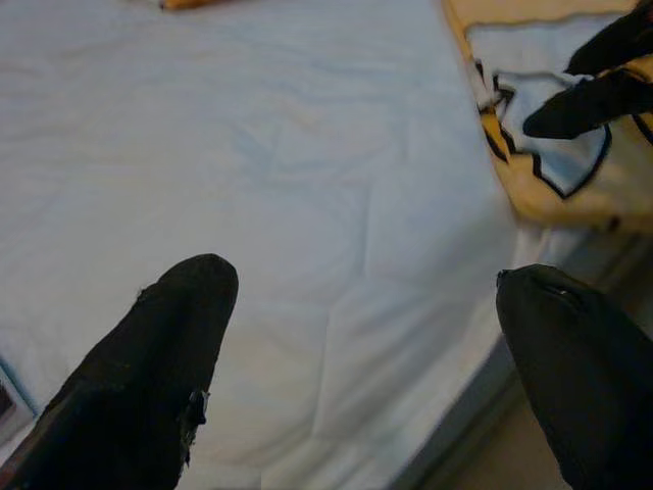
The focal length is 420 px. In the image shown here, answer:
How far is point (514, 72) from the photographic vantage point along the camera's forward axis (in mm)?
339

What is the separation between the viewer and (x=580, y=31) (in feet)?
1.148

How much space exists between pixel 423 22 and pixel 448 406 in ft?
1.239

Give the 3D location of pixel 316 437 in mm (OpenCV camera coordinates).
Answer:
(-9, 120, 265)

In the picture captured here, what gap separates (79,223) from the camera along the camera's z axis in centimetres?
38.2

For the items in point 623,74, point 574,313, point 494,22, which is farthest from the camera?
point 494,22

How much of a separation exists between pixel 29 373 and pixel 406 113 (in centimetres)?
35.7

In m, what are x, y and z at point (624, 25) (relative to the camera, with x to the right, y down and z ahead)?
(0.164, -0.126, 0.233)

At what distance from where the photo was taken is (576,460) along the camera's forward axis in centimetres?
6.9

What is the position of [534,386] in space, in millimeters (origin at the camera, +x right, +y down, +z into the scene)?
(40, 27, 81)

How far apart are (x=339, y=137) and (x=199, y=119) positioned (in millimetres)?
163

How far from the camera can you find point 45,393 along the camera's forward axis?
284 millimetres

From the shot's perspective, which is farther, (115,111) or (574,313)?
(115,111)

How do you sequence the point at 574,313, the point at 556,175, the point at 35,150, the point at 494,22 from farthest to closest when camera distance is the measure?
the point at 35,150, the point at 494,22, the point at 556,175, the point at 574,313

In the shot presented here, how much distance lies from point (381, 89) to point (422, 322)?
22.7cm

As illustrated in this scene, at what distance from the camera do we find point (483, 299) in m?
0.304

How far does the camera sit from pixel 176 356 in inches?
2.72

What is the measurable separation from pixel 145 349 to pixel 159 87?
1.680 feet

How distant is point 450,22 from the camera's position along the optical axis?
0.412 m

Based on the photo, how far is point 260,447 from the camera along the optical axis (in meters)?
0.257

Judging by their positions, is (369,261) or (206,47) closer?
(369,261)

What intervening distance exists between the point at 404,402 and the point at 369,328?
5.6 cm

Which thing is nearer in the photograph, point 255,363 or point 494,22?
point 255,363
